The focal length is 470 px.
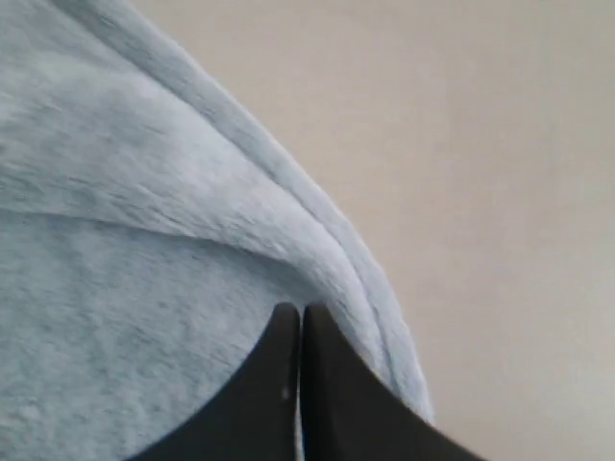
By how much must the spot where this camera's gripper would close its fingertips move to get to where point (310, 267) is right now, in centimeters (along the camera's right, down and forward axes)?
(0.3, -0.9, 7.0)

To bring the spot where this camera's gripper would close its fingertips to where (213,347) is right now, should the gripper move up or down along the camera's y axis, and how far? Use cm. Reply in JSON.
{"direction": "down", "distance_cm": 2.2}

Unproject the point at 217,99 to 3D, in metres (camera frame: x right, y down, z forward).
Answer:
(-0.037, -0.047, 0.200)

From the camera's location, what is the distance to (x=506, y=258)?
0.772ft

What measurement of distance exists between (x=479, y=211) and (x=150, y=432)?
0.174 metres

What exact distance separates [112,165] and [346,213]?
10.0cm

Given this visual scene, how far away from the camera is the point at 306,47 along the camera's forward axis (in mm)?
216

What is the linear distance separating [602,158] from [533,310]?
0.092m

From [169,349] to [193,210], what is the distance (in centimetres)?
5.5

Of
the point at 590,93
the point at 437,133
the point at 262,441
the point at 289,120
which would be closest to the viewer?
the point at 262,441

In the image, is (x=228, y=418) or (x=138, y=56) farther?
(x=138, y=56)

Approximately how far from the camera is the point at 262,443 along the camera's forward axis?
62mm

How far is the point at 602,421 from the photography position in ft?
0.780

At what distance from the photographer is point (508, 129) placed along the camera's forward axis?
242 mm

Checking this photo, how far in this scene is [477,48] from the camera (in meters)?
0.240

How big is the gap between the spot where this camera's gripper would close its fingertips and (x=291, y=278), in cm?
7.3

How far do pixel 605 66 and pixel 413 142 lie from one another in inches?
4.97

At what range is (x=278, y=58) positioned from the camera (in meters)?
0.211

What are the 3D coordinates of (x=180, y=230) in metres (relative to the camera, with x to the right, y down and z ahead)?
(-0.048, 0.008, 0.182)

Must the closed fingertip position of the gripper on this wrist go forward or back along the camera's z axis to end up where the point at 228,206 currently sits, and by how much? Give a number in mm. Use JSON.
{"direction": "forward", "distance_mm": 64}

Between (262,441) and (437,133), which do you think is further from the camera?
(437,133)

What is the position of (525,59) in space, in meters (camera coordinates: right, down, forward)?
(0.113, -0.078, 0.248)

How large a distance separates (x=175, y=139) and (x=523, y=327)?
0.185 m

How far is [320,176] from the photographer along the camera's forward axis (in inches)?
8.39

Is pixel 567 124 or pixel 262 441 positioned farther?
pixel 567 124

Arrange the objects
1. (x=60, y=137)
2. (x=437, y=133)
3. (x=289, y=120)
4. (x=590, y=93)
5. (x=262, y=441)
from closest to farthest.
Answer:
(x=262, y=441), (x=60, y=137), (x=289, y=120), (x=437, y=133), (x=590, y=93)

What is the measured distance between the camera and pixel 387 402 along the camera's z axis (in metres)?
0.075
